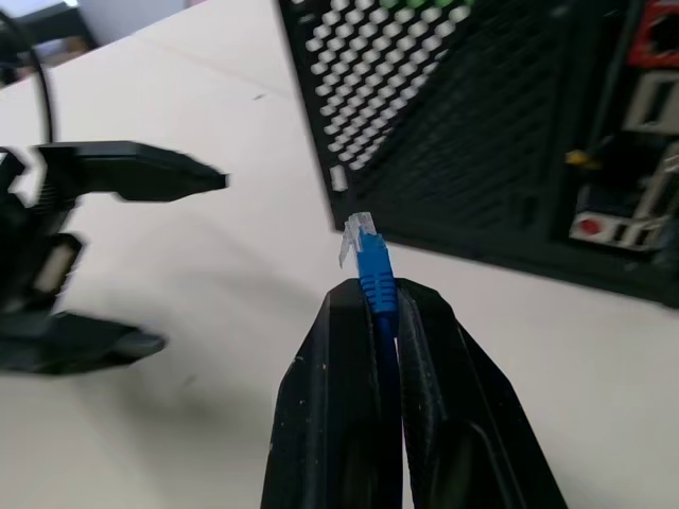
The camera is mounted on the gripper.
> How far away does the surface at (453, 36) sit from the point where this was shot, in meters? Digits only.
0.158
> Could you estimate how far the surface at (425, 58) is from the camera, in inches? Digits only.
6.7
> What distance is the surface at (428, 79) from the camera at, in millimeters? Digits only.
175
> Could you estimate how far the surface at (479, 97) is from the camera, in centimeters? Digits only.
17.1
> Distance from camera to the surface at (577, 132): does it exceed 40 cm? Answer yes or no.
No
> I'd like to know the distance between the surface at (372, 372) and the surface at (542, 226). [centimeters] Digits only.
17.4
